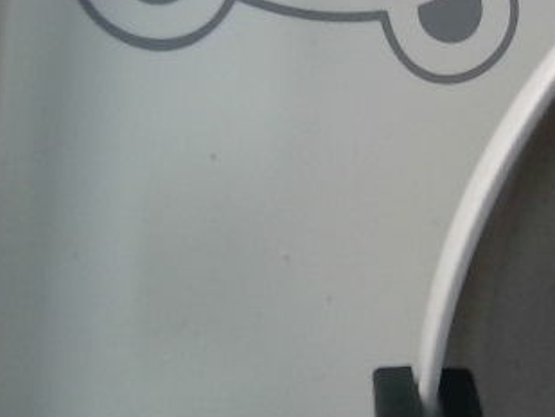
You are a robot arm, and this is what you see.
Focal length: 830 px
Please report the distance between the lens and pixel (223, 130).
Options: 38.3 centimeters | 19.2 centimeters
19.2 centimeters
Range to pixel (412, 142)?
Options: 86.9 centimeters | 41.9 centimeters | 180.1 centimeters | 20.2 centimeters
20.2 centimeters
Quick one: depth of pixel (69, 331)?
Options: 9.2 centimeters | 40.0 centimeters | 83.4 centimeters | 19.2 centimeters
19.2 centimeters
